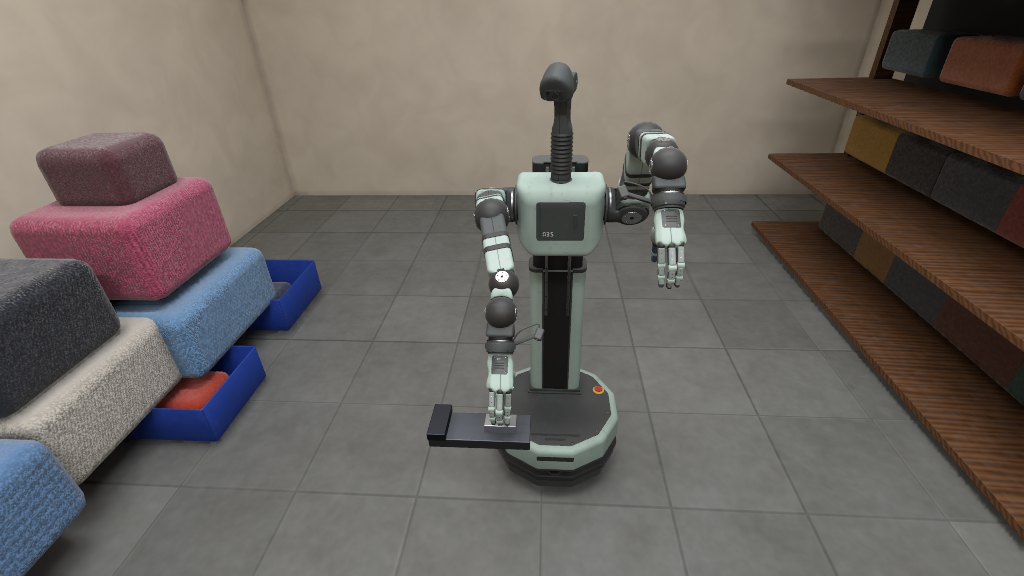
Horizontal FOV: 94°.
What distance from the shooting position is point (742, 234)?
3.898 m

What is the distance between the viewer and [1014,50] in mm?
2173

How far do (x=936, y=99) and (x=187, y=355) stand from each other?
4044 mm

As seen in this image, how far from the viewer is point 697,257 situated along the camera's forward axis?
358.6cm

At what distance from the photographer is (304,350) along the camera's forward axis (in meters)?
2.763

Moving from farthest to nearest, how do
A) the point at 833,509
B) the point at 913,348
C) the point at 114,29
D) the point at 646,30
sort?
the point at 646,30
the point at 114,29
the point at 913,348
the point at 833,509

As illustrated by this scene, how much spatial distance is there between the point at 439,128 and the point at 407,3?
102.7 centimetres

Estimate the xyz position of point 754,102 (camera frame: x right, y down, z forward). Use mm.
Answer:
(2123, -1624, 4220)

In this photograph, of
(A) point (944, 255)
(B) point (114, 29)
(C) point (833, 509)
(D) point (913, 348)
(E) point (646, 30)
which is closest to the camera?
(C) point (833, 509)

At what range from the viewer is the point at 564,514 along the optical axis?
6.064 feet

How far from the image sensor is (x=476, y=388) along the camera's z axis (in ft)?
8.056

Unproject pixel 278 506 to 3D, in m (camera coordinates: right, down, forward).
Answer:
(-0.926, 0.867, 1.912)

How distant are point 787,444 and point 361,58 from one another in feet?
14.052

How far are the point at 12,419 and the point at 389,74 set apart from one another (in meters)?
3.615

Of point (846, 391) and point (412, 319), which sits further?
point (412, 319)

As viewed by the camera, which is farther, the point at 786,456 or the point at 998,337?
the point at 998,337

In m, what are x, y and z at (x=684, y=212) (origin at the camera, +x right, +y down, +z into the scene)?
(1.544, -0.676, 4.316)

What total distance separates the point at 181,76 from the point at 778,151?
490.3 centimetres

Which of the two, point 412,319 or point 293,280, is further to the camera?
point 293,280

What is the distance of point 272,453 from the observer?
213.8 centimetres

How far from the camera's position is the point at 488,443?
1033 mm

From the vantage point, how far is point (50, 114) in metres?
2.533

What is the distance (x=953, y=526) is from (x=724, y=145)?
3458mm
